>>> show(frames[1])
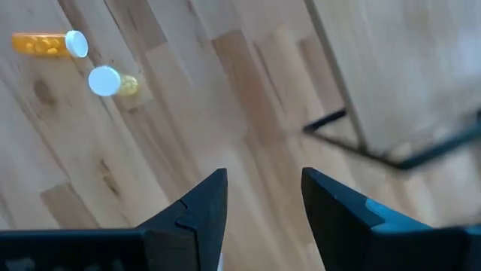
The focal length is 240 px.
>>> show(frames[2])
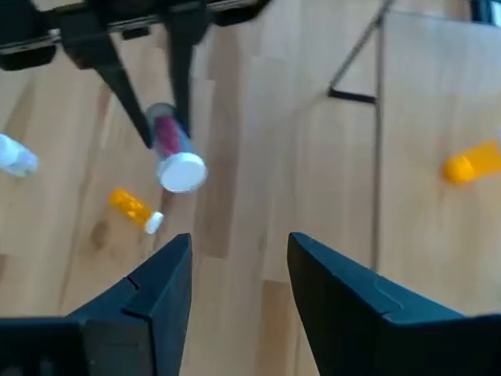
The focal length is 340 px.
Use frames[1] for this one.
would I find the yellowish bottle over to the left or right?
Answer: left
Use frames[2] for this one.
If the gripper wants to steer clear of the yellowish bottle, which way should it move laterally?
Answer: right
